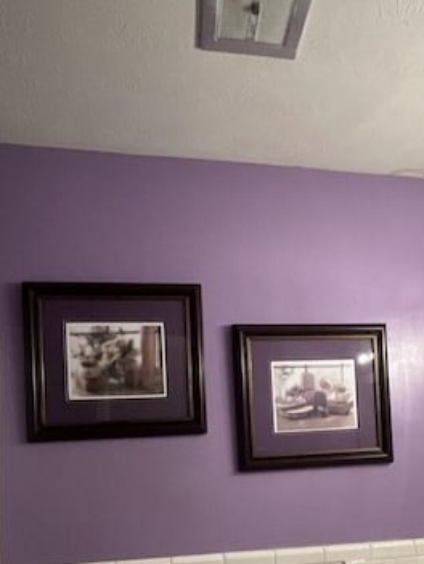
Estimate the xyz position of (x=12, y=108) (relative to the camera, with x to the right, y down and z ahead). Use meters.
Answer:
(-0.49, -0.41, 1.66)

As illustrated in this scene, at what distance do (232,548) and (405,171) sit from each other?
4.35ft

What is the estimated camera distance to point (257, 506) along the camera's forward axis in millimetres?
1540

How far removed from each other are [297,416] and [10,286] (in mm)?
903

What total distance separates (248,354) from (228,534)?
542 mm

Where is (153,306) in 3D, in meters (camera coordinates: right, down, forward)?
(-0.16, 0.09, 1.69)

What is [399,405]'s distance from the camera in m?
1.66

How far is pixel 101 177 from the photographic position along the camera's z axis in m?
1.81

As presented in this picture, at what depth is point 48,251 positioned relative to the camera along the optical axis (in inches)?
68.3

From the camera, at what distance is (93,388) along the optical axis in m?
1.62

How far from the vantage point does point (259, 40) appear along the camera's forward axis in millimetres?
1372

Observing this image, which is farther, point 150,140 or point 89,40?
point 150,140

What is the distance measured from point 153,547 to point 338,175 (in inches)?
51.0

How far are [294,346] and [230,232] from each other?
1.32 ft

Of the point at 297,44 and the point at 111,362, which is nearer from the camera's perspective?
the point at 297,44

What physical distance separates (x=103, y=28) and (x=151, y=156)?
495 millimetres

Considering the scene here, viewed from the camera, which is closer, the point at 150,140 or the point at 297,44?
the point at 297,44

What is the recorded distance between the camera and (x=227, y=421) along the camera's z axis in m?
1.62

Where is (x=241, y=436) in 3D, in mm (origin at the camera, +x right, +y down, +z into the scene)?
(91, 469, 1591)

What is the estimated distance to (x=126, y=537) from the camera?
1.49 meters

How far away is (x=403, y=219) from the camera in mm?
1848
